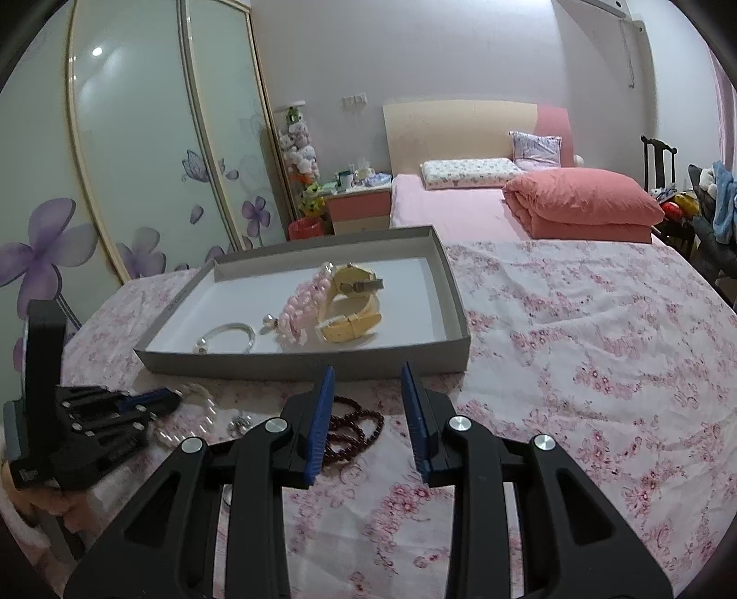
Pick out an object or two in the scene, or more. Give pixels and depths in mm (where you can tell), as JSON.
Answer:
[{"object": "folded pink quilt", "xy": [580, 198], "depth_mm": 796}, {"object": "tray", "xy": [304, 359], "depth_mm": 192}, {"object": "dark red bead bracelet", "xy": [354, 424]}]

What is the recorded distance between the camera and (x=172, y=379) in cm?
22.8

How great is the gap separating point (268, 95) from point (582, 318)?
2.411 metres

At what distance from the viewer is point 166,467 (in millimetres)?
49

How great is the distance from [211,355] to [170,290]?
0.987 feet

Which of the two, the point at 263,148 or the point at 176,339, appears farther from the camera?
the point at 263,148

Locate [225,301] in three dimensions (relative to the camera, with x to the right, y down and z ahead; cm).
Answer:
(-18.3, 0.3, 33.3)

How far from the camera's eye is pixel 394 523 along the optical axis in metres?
0.116

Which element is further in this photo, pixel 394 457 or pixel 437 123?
pixel 437 123

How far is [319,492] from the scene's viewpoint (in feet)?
0.448

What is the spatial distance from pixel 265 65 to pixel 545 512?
8.398ft

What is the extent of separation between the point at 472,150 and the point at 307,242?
6.219 ft

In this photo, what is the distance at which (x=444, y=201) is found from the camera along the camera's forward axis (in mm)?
1401

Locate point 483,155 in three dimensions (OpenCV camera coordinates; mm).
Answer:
(833, -1036, 1751)

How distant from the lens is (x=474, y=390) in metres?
0.179

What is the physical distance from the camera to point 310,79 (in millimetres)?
1630

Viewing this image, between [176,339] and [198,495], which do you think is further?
[176,339]

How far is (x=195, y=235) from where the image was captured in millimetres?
1204
